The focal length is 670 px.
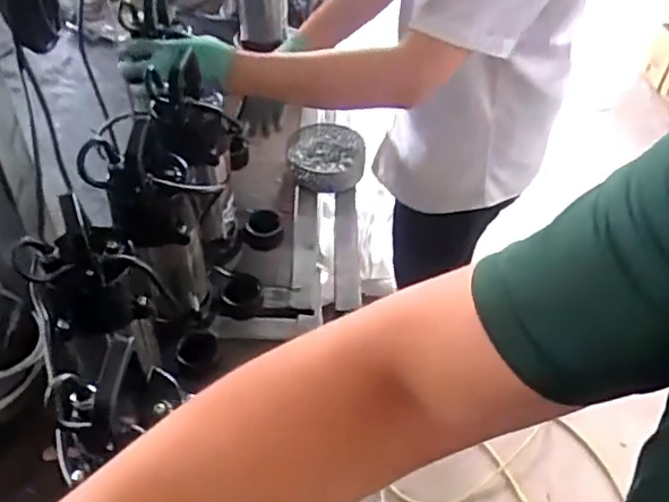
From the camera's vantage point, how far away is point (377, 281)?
1.843 metres

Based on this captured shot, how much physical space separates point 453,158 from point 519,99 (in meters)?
0.137

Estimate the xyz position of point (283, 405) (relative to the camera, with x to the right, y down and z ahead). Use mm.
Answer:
(-27, 82, 355)

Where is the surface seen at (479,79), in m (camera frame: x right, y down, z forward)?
(0.194, -0.229, 0.904)

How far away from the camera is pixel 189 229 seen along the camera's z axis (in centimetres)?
72.8

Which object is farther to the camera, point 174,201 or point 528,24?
point 528,24

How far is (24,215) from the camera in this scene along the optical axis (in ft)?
2.352

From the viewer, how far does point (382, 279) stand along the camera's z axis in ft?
5.883

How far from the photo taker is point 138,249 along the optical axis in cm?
72.5

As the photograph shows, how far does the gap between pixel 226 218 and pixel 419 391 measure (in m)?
0.587

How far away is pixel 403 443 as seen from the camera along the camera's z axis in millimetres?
368

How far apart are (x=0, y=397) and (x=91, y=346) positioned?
148 millimetres

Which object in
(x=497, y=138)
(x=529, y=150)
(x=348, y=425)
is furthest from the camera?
(x=529, y=150)

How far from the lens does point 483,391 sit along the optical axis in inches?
14.30

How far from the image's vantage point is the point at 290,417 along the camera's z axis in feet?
1.167

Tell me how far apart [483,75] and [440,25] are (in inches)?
5.14

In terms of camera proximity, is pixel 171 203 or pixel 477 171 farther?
pixel 477 171

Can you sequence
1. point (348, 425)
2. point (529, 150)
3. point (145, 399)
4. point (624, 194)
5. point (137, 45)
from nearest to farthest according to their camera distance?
point (624, 194) → point (348, 425) → point (145, 399) → point (137, 45) → point (529, 150)

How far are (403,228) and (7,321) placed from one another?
29.39 inches

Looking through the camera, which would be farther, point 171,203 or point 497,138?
point 497,138

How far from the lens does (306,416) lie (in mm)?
357

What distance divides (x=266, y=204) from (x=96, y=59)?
63.8 centimetres

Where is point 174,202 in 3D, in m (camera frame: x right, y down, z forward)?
(-0.168, -0.051, 0.699)
